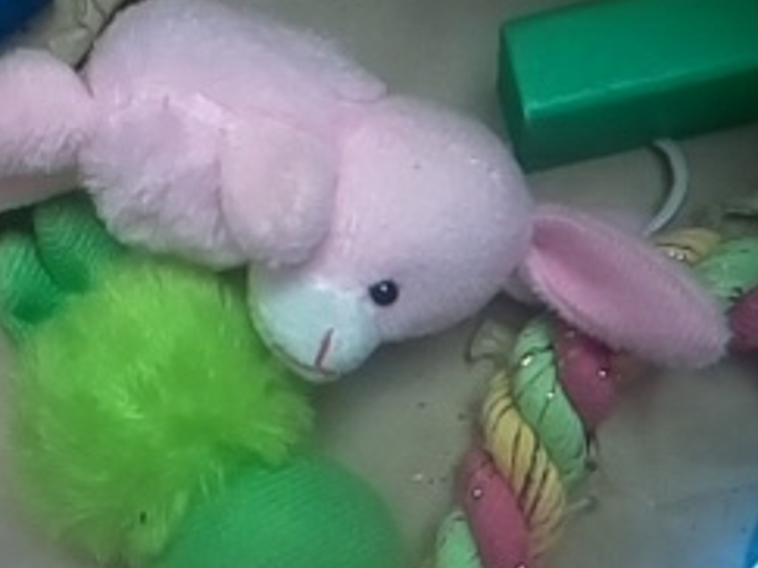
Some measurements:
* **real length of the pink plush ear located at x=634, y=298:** 2.7 cm
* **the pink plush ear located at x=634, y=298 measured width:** 1.4 cm
